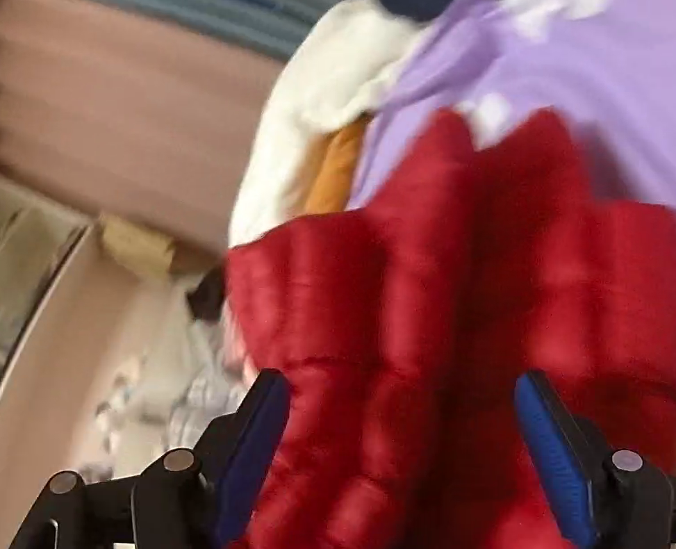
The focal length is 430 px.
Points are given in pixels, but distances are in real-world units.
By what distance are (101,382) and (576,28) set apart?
79.75 inches

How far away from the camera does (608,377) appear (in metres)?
0.140

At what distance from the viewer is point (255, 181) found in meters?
0.815

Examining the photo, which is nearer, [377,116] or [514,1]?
[514,1]

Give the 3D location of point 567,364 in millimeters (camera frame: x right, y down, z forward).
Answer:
(91, 37, 151)

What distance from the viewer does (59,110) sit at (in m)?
1.518

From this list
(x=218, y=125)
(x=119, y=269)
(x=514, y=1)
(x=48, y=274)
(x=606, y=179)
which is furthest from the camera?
(x=119, y=269)

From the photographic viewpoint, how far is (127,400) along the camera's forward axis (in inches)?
63.30

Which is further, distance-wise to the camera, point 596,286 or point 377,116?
point 377,116

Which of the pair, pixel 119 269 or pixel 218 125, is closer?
pixel 218 125

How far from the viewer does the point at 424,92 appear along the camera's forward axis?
0.507 meters

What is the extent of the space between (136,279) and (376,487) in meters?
2.140

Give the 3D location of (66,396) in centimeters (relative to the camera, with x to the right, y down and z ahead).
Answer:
(-123.6, 53.5, 158.5)

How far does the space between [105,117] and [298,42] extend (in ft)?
2.978

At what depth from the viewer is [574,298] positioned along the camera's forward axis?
0.162m

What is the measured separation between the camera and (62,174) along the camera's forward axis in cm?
178.1

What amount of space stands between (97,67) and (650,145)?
1813 millimetres

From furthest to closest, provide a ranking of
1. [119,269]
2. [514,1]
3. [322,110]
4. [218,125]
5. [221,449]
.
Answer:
[119,269], [218,125], [322,110], [514,1], [221,449]

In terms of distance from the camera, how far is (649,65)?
17.8 centimetres

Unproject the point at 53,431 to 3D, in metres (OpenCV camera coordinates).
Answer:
(-1.257, 0.663, 1.467)

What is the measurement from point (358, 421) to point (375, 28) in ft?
1.989

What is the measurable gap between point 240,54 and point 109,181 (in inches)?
36.74

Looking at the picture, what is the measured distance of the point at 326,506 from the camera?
0.513 feet
